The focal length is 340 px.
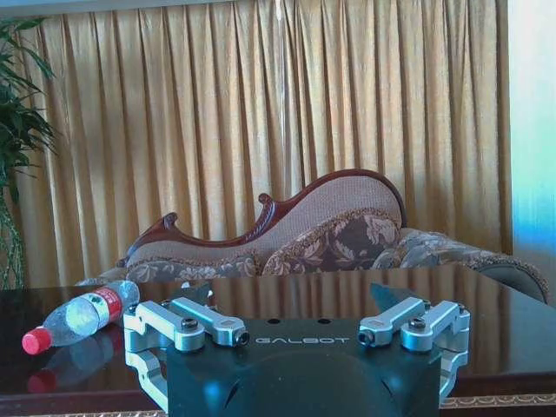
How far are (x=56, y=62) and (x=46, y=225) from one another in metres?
1.214

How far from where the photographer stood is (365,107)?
2507 mm

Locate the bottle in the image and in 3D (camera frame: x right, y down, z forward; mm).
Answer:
(82, 317), at (-296, 165, 521)

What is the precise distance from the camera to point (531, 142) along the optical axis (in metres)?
1.910

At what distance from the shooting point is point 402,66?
2.471 m

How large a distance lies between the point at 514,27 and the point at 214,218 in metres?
2.256

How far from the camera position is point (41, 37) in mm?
2462

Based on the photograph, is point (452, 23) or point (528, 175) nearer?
point (528, 175)

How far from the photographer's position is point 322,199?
1950 mm

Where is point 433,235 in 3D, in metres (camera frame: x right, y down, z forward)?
(0.757, 0.120, 1.611)

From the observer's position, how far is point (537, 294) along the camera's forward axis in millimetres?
1103

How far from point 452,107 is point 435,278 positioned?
7.224 ft

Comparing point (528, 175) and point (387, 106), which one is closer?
point (528, 175)

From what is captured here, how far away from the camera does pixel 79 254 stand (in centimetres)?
257.8

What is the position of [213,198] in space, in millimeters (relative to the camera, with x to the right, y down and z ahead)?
(-454, -91, 2526)

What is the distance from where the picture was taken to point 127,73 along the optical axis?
97.60 inches

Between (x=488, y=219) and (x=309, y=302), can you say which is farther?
(x=488, y=219)

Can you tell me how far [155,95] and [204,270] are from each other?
4.765 feet
